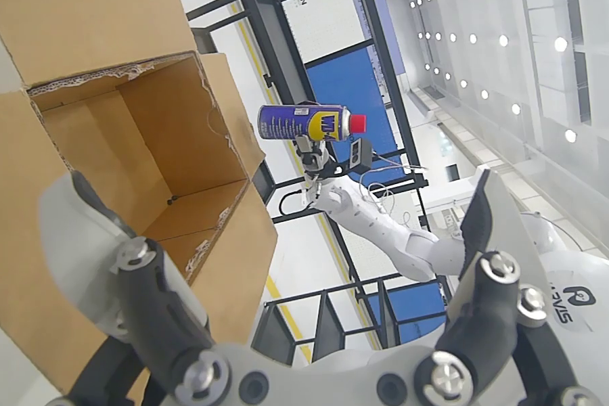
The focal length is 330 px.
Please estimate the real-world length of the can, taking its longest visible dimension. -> 7.8 inches
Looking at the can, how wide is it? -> 2.4 inches
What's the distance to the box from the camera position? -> 20.3 inches
